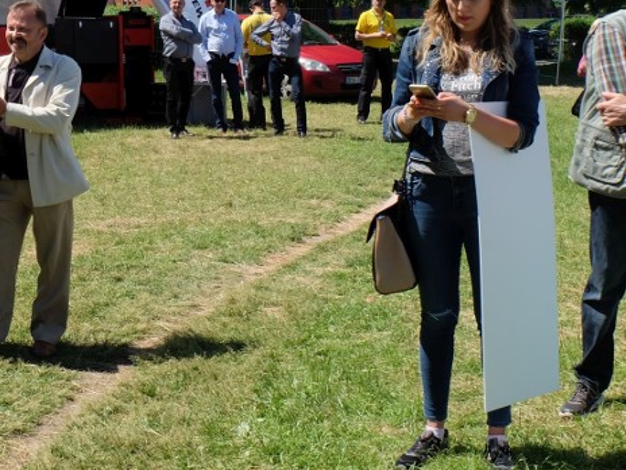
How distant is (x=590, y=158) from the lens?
4.91m

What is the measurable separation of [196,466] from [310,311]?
2467 millimetres

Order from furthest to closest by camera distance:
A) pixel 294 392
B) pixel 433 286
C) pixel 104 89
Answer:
pixel 104 89 > pixel 294 392 > pixel 433 286

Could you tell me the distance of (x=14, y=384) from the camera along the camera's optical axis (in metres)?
5.69

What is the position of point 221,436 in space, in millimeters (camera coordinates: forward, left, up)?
(4989, 387, -857)

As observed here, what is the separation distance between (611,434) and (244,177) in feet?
24.5

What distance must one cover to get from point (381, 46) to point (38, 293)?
37.0ft

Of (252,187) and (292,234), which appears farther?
(252,187)

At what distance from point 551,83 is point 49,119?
23.2m

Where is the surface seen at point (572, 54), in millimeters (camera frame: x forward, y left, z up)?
(32768, -7420, 5142)

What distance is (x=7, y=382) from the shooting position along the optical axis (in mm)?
5710

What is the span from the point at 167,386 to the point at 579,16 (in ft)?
128

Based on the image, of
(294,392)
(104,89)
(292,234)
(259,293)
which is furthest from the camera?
(104,89)

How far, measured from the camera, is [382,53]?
1684 cm

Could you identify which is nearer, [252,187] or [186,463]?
[186,463]

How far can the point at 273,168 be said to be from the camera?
1256cm

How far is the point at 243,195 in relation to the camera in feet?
35.9

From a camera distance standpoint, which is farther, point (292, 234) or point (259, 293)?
point (292, 234)

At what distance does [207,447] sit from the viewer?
4.87 m

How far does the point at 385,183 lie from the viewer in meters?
11.9

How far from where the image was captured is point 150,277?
7911 mm

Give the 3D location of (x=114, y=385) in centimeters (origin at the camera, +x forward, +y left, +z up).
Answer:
(574, 97, -73)

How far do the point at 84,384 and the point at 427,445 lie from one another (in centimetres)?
199
